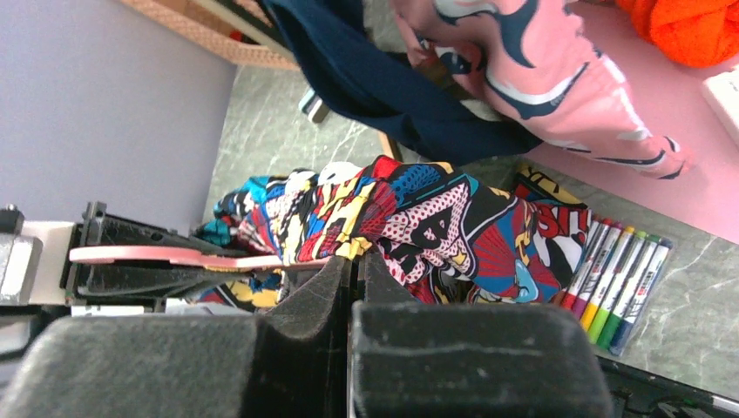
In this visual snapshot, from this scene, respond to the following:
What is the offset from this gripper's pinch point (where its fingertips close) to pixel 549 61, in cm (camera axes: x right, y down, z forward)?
(11.3, -10.9, 8.3)

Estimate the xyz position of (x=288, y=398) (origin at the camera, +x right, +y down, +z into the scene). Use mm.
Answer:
(-11, 23, 45)

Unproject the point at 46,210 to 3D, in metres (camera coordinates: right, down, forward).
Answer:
(-0.562, 0.005, 0.636)

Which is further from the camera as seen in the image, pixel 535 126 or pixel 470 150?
pixel 470 150

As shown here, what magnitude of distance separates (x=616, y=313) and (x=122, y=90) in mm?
865

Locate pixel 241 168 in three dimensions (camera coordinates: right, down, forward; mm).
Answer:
(-288, -83, 808)

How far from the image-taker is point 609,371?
434 millimetres

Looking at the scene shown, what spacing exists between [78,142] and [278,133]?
1.130ft

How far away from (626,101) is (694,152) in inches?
8.85

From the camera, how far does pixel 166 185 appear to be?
2.602 feet

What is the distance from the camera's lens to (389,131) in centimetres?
31.6

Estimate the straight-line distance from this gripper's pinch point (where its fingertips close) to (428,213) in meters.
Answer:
0.050

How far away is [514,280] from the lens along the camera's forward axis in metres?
0.270

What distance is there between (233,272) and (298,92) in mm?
503

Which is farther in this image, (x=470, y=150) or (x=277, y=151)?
(x=277, y=151)

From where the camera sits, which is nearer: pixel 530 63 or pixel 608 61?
pixel 530 63

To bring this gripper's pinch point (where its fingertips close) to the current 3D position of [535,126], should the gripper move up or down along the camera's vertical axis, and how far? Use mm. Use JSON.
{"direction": "up", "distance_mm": 85}

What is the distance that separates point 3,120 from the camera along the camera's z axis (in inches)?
22.71

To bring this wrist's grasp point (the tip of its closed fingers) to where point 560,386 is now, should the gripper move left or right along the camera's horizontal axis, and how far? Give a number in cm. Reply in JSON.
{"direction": "right", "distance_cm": 2.0}

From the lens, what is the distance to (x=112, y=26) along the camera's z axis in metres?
0.670

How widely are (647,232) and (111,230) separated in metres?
0.536

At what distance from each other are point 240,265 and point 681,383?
47.5 centimetres

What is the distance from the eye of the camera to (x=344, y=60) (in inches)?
8.45

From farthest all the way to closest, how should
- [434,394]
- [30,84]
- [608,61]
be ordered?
[30,84]
[608,61]
[434,394]

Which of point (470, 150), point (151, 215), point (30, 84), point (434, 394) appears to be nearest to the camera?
point (434, 394)

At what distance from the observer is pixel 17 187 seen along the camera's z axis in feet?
1.977

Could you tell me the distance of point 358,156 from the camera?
2.158 ft
